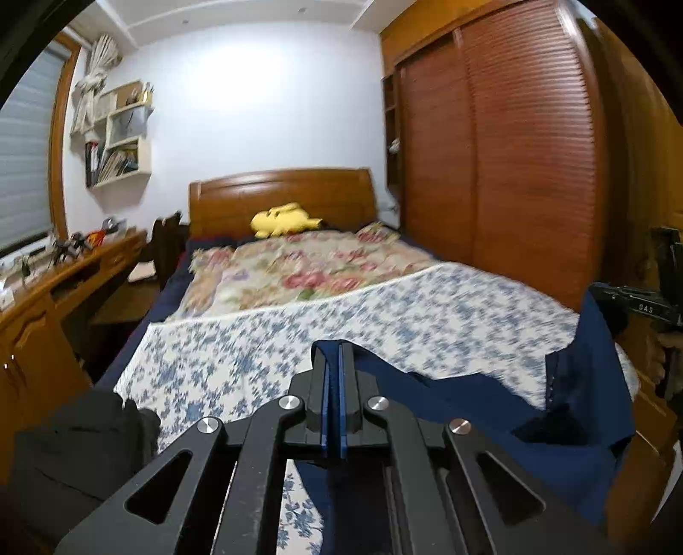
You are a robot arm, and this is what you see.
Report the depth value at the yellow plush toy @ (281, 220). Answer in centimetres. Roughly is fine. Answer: 168 centimetres
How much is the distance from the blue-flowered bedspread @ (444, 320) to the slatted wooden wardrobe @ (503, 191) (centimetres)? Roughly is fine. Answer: 69 centimetres
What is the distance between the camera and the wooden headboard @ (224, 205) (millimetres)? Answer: 1713 millimetres
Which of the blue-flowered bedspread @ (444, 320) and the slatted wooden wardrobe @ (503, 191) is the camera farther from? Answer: The slatted wooden wardrobe
